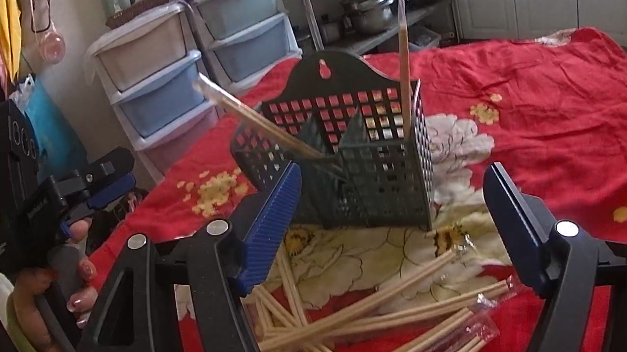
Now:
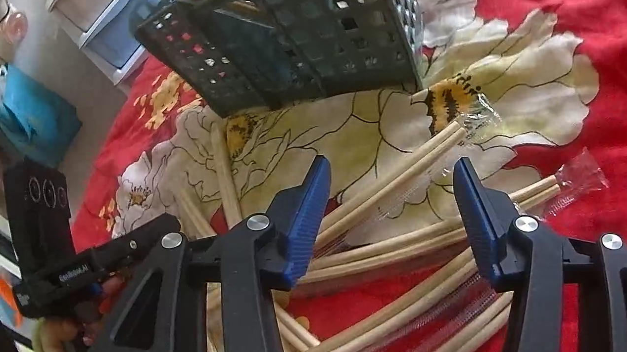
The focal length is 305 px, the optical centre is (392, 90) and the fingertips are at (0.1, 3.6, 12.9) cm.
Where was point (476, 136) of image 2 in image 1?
[462, 258]
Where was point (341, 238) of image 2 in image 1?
[376, 309]
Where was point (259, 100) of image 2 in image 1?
[316, 221]
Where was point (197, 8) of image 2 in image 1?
[298, 159]
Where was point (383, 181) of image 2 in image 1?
[404, 280]
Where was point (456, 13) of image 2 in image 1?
[457, 181]
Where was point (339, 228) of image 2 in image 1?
[375, 304]
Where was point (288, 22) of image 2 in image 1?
[359, 183]
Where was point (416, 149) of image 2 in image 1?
[426, 264]
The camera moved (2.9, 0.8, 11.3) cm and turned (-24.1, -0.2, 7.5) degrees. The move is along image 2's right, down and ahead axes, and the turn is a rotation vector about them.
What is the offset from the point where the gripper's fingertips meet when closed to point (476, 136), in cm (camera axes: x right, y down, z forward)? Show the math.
In image 1: (462, 258)
Lens distortion: too large to triangulate
Estimated depth ≈ 14.2 cm
Right of the camera ≈ 4.1 cm
Down from the camera ≈ 2.2 cm
Offset = (right, down, depth) − fingertips = (4.1, 2.2, 14.2) − (0.1, 3.6, 12.9) = (4.0, -1.4, 1.3) cm
Between the fingers? no
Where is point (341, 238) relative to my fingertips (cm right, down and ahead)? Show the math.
In image 1: (376, 309)
Lens distortion: too large to triangulate
Estimated depth ≈ 13.1 cm
Right of the camera ≈ -2.4 cm
Down from the camera ≈ 7.0 cm
Offset = (right, down, depth) − fingertips = (-2.4, 7.0, 13.1) − (0.1, 3.6, 12.9) = (-2.5, 3.4, 0.2) cm
Between the fingers? no
